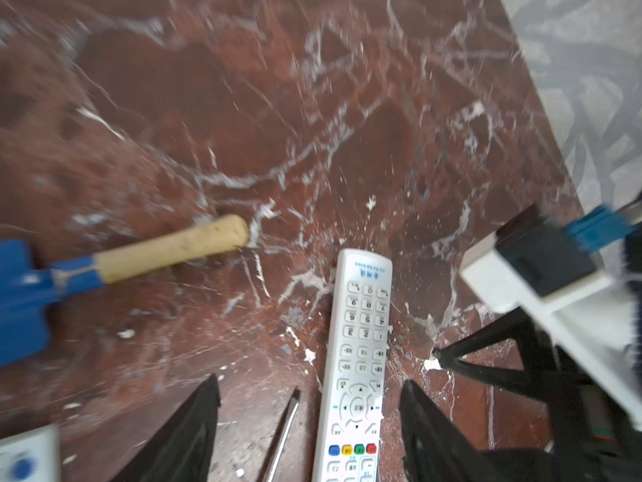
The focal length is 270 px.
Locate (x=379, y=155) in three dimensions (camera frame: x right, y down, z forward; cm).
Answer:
(5.9, -8.3, 28.7)

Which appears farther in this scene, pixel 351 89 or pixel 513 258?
pixel 351 89

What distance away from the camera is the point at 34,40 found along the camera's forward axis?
0.170 metres

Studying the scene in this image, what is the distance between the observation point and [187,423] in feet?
0.238

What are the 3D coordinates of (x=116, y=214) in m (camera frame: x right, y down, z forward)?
(-0.136, -0.016, 0.175)

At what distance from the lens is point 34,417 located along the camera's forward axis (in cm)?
14.3

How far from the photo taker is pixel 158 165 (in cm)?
19.1

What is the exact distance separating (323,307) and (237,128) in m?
0.156

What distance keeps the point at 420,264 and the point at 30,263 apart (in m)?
0.303

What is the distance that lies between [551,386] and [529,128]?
42.0cm

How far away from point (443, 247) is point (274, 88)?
230 mm

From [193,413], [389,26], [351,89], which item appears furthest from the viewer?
[389,26]

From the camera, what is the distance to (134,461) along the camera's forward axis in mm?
61

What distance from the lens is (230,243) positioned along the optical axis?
186mm

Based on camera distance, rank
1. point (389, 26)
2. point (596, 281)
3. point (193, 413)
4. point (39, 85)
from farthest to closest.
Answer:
point (389, 26) > point (39, 85) > point (596, 281) > point (193, 413)

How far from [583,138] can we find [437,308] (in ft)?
1.502

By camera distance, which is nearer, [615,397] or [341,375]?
[615,397]

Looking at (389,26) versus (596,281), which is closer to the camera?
(596,281)

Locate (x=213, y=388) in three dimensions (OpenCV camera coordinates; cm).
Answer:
(-3.6, 4.6, 9.1)

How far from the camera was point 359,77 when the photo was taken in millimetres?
293

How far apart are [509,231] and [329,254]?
134 mm

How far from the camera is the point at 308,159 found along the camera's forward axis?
0.815 ft

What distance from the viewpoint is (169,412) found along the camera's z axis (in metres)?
0.170
